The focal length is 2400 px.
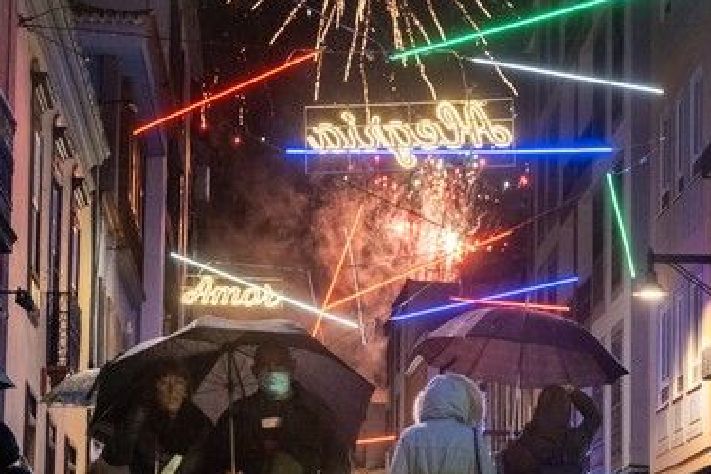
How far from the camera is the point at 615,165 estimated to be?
4716 cm

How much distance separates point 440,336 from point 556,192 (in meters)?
40.3

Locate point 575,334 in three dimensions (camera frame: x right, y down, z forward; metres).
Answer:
(1.59, 0.71, 17.32)

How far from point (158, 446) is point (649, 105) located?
3067cm

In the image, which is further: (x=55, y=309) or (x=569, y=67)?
(x=569, y=67)

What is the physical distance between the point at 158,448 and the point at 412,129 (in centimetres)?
2926

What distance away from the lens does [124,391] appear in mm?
14778

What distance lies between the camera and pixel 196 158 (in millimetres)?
73894

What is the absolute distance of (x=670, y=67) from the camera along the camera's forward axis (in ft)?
134

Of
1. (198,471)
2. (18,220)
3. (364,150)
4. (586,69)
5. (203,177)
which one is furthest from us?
(203,177)

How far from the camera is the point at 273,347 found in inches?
545

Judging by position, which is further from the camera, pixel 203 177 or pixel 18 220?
pixel 203 177

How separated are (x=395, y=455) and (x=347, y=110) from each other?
29200 mm

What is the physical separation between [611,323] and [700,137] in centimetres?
1092

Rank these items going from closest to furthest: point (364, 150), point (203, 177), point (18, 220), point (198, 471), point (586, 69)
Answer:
point (198, 471), point (18, 220), point (364, 150), point (586, 69), point (203, 177)

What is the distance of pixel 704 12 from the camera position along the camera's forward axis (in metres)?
37.2

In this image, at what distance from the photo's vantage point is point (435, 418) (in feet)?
45.7

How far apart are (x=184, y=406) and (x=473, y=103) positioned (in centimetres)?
2892

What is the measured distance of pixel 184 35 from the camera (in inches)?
2496

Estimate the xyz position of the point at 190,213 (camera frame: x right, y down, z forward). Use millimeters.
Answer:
(-4837, -696, 70406)

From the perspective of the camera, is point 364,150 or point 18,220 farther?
point 364,150

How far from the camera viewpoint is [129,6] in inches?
1921

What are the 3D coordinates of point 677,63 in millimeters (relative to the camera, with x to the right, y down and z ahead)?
(5394, -2903, 40013)
